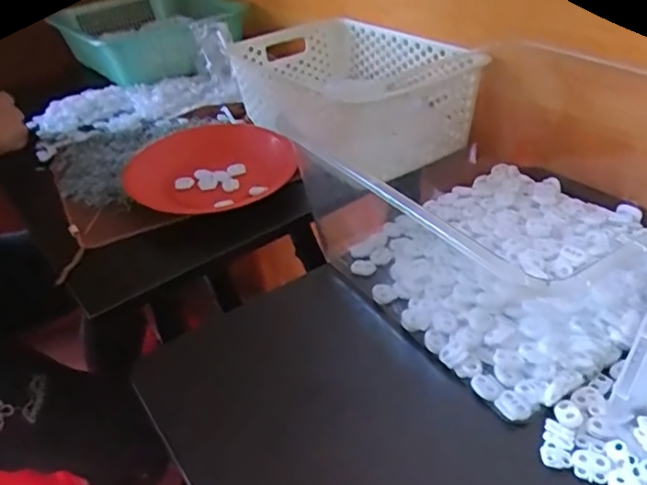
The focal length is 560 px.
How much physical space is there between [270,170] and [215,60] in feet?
0.961

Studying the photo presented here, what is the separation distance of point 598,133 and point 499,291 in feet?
0.953

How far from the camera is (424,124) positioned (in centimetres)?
70.7

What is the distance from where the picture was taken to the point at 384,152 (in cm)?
65.3

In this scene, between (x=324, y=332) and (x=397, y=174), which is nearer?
(x=324, y=332)

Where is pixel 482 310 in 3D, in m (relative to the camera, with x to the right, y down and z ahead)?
(0.127, 0.055, 0.449)

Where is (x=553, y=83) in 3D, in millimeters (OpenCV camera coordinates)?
(252, -175, 617)

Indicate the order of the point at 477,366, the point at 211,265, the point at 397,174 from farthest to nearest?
1. the point at 397,174
2. the point at 211,265
3. the point at 477,366

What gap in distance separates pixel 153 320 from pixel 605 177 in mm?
525

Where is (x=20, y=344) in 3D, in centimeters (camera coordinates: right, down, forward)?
(-59.4, 20.1, 110.6)

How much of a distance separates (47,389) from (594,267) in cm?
67.4

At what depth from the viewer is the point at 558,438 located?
1.196ft

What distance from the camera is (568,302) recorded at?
44.4 centimetres

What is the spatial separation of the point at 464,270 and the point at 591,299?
10.1 cm

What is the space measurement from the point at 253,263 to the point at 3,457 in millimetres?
424

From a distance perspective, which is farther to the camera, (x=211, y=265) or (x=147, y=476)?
(x=147, y=476)

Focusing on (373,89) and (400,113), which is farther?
(373,89)

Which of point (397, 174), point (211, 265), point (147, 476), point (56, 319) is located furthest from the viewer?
point (56, 319)

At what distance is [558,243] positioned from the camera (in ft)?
1.632

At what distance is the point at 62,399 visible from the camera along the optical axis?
0.739 m

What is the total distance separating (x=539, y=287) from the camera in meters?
0.451

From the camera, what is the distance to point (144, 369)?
48.8 centimetres

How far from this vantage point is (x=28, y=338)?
1.087m
